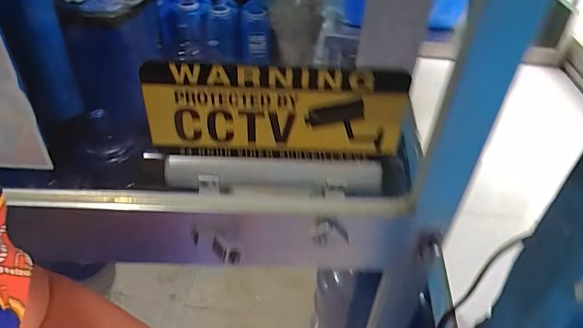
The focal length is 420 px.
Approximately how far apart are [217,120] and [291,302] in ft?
4.361

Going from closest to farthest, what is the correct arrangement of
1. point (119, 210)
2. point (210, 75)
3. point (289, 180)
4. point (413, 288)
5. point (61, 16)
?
1. point (210, 75)
2. point (119, 210)
3. point (289, 180)
4. point (413, 288)
5. point (61, 16)

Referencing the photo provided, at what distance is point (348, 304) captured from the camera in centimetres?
114.7

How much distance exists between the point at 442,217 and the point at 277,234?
0.179m

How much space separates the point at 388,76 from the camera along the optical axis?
1.133ft

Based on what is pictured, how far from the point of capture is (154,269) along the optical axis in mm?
1611

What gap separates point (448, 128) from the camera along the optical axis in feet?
1.251

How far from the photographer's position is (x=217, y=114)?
14.60 inches

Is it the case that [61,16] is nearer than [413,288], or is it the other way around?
[413,288]

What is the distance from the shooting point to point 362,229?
45.7 cm

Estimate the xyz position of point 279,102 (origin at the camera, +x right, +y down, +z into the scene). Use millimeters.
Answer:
(-10, -54, 368)

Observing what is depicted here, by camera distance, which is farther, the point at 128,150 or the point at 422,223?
the point at 128,150

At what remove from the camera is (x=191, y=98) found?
364 mm

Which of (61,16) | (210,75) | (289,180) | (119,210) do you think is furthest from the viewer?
(61,16)

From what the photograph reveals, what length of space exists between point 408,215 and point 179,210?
243mm

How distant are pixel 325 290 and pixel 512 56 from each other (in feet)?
3.192

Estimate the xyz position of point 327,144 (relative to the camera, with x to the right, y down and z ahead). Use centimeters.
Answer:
(3.4, -1.9, 39.6)

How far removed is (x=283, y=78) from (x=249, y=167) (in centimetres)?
12.8

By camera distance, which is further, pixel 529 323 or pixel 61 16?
pixel 61 16

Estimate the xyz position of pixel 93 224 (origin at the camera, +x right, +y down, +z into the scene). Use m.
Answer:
(-0.211, 0.064, 0.444)

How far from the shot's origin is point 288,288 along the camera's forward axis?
157.1 cm

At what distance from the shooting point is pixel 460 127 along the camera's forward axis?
0.383 metres

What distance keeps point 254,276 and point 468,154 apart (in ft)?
4.201
